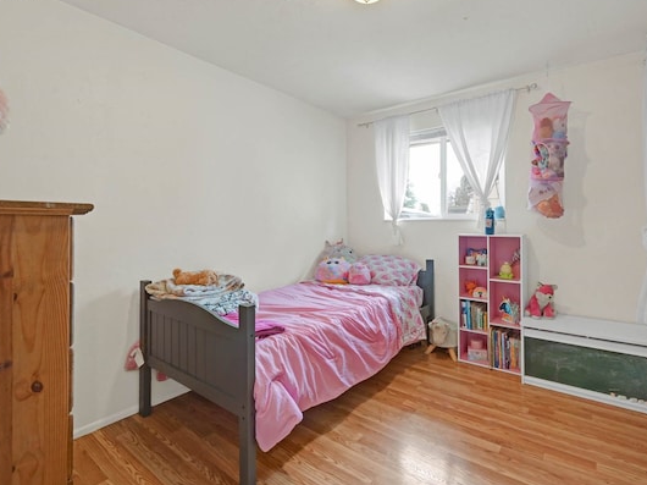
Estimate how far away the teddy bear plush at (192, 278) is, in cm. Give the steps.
Edge pixels: (172, 276), (218, 277)
Physical size ≈ 29.9 cm
Size in pixels = √((218 − 172)² + (277 − 276)²) = 46 px
Focal length ≈ 320 px
Distance = focal length × physical size ÷ size in pixels = 320 × 29.9 ÷ 46 = 208.0 cm
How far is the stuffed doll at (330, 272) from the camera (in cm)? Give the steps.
Edge pixels: (315, 270), (349, 270)
Physical size ≈ 34.3 cm
Size in pixels = 349 − 315 = 34 px
Distance = focal length × physical size ÷ size in pixels = 320 × 34.3 ÷ 34 = 322.8 cm
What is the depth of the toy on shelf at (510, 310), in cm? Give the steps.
Edge pixels: (508, 297), (508, 323)
Physical size ≈ 21.4 cm
Size in pixels = 323 − 297 = 26 px
Distance = focal length × physical size ÷ size in pixels = 320 × 21.4 ÷ 26 = 263.4 cm
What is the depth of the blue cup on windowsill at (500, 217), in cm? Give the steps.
Edge pixels: (499, 205), (500, 233)
Physical size ≈ 25.6 cm
Size in pixels = √((500 − 499)² + (233 − 205)²) = 28 px
Distance = focal length × physical size ÷ size in pixels = 320 × 25.6 ÷ 28 = 292.6 cm
